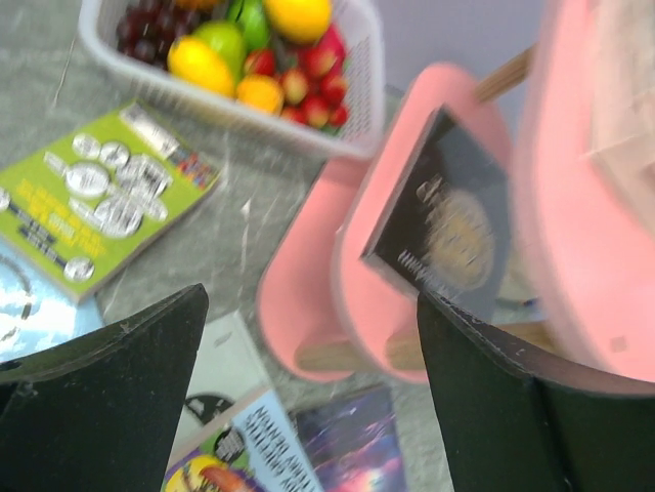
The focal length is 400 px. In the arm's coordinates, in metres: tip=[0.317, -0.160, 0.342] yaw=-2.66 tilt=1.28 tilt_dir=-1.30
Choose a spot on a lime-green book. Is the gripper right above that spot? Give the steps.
Lime-green book: pixel (100, 192)
Spot straight below the gripper: (140, 352)
Offset right in the picture ≈ -0.066 m
Offset up in the picture ≈ 0.146 m
Picture right, in the arm's axes = (cos(yaw), sin(yaw)) = (cos(-2.66), sin(-2.66)) = (-0.886, -0.463)
Picture up, in the arm's axes = (-sin(yaw), cos(yaw)) = (0.463, -0.886)
Move = offset right × picture right + offset up × picture up = -0.066 × (-0.886, -0.463) + 0.146 × (0.463, -0.886) = (0.126, -0.099) m
New position = tip + move = (0.317, -0.160) + (0.126, -0.099) = (0.443, -0.259) m
Distance to move = √(0.126² + (-0.099)²) = 0.160 m
Lined up (within 0.02 m)? 0.160 ≥ 0.02, so no
